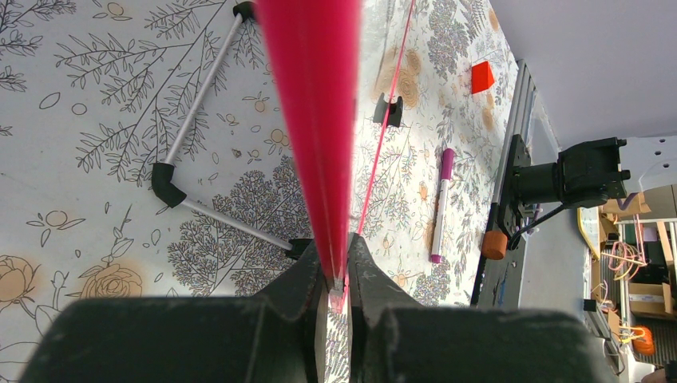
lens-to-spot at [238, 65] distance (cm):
23.7
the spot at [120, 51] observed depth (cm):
18.6
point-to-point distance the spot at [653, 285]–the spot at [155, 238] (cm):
400.9
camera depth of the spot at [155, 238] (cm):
18.8
